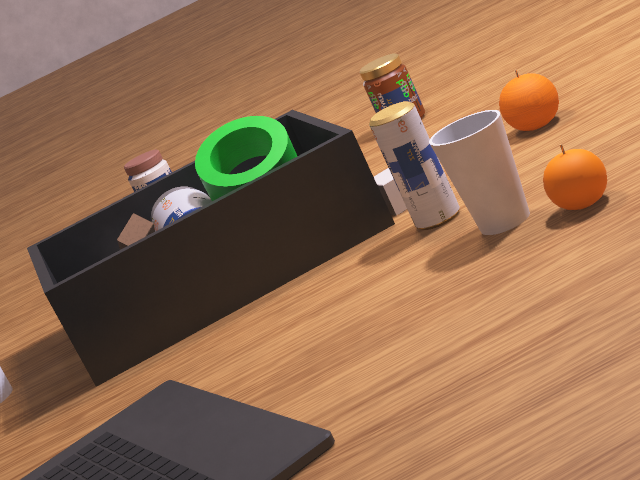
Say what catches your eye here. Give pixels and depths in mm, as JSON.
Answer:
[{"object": "cup", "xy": [483, 170], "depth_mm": 1345}, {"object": "jar", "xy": [389, 83], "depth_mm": 1892}]

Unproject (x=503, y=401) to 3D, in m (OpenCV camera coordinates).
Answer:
(0.140, 0.123, 1.040)

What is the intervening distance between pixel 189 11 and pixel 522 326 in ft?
11.839

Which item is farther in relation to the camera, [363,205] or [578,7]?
[578,7]

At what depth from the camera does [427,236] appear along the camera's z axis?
1462 millimetres

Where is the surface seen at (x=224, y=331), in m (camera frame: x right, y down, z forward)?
(-0.103, 0.099, 1.468)

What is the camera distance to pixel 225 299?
1509mm

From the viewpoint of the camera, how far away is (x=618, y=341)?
3.436 feet

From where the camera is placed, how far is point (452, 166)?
1.354 m

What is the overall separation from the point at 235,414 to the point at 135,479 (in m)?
0.105

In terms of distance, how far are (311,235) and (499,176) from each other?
0.261m

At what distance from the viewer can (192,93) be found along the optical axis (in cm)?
301.1

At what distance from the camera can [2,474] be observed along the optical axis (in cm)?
136.7

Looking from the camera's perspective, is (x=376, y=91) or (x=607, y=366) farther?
(x=376, y=91)

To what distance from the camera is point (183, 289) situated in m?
1.493

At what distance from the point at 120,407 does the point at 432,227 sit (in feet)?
1.256

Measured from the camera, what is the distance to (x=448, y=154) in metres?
1.346

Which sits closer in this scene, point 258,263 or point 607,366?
point 607,366
